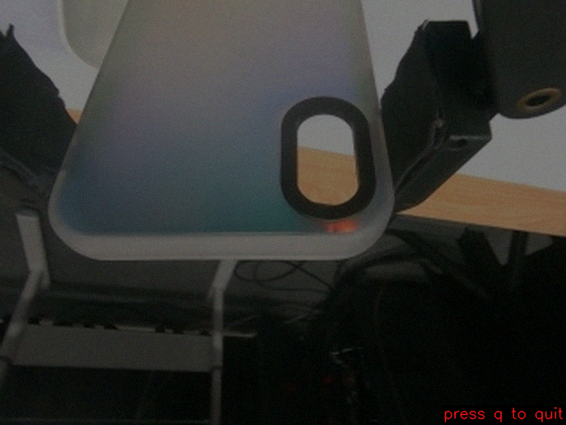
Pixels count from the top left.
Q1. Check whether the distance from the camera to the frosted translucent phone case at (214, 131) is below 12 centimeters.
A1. Yes

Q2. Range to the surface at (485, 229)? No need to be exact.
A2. Looks like 163 centimeters.

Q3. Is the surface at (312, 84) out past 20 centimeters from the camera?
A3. No

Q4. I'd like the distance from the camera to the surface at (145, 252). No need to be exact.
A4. The depth is 7 centimeters.

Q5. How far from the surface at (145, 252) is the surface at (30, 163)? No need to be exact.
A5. Roughly 3 centimeters.

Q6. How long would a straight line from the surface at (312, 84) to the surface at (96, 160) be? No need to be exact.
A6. Looks like 5 centimeters.

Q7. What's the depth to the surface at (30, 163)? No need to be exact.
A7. About 8 centimeters.

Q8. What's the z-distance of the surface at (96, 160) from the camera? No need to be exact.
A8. The depth is 8 centimeters.

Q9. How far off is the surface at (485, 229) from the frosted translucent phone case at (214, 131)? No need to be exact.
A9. Just about 177 centimeters.

